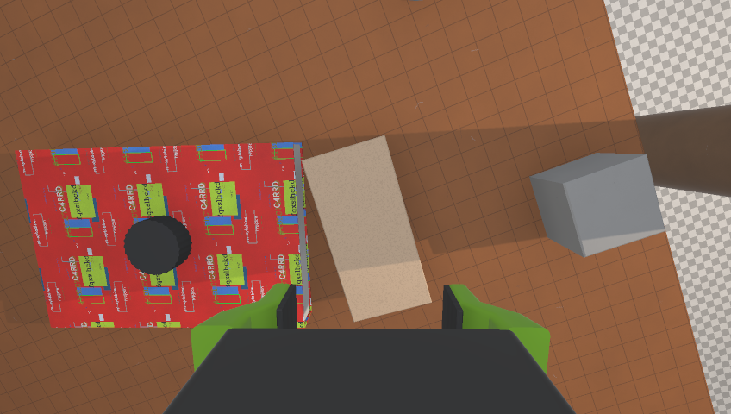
the cube seen at (x=598, y=202) distance (gripper tips): 20.3cm
lateral correction for the book seen at (x=188, y=185): left
the box seen at (x=367, y=228) fingertip range: 11.7cm
left-right and up-down from the gripper axis to pixel (x=124, y=129): left: 23.4cm / up: 8.8cm
fingertips to the cap seen at (x=158, y=244) along approach axis: 12.7cm
side offset from the gripper to the cap seen at (x=158, y=244): left: 17.8cm
up-down alignment to the book seen at (x=188, y=185), tool frame: up: 3.9cm
